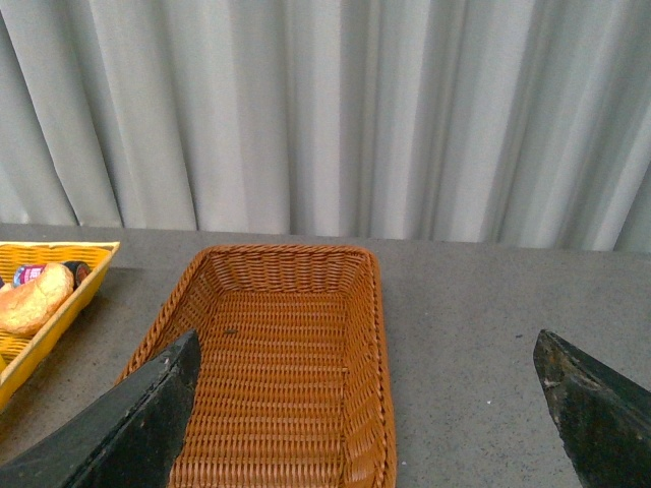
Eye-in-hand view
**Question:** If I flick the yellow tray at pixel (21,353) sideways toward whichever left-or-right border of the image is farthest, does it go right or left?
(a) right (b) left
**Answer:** a

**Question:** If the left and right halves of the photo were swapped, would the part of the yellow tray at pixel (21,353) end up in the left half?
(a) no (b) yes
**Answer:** a

